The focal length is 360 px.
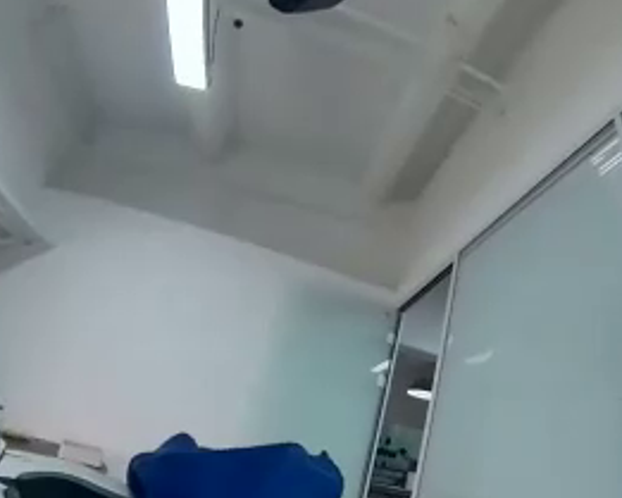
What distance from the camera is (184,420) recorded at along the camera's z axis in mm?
2269

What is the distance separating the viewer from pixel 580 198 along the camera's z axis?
106.9cm

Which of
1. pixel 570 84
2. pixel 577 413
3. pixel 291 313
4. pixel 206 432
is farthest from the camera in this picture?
pixel 291 313

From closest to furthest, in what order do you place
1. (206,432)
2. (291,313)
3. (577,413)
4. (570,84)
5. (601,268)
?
(577,413)
(601,268)
(570,84)
(206,432)
(291,313)

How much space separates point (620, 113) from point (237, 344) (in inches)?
99.73

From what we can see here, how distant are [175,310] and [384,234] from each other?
1756mm

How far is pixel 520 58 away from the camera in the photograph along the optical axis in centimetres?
189.5

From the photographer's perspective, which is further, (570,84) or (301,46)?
(301,46)

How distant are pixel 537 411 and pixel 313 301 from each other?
6.537 feet

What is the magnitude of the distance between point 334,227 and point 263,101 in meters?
1.12

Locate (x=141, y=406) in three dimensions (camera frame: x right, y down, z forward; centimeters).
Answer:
(-123.1, 103.0, 230.7)

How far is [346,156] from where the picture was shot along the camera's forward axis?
2.93 metres

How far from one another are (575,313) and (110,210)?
3.47 meters

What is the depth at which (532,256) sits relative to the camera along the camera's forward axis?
123.7cm

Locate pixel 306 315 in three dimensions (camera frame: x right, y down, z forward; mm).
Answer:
(-43, 492, 2678)

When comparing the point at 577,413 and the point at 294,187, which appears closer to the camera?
the point at 577,413

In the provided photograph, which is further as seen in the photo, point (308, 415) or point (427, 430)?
point (308, 415)

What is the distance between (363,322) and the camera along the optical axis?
8.675 ft

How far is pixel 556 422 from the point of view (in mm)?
765

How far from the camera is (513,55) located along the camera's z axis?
74.85 inches

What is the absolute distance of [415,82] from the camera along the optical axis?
7.295 feet

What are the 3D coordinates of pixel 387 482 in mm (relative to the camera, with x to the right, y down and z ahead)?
(487, 1592, 2067)

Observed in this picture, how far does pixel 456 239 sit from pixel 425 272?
0.39 meters
